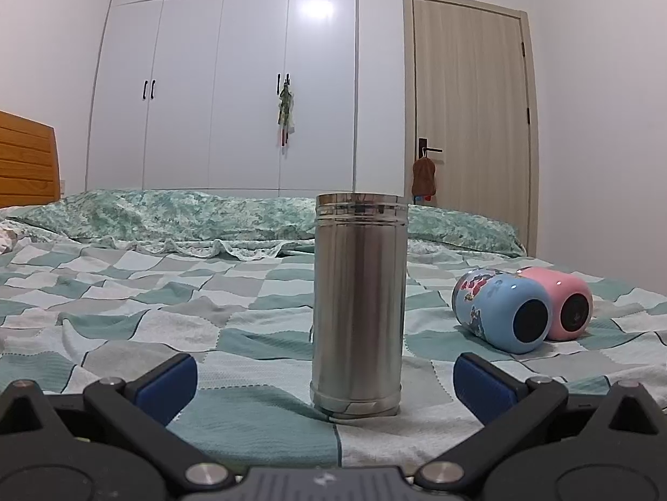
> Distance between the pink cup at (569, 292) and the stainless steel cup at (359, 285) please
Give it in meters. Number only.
0.303
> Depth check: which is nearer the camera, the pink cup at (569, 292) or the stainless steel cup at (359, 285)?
stainless steel cup
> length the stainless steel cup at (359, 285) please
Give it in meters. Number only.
0.146
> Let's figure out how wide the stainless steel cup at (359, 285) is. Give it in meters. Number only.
0.060
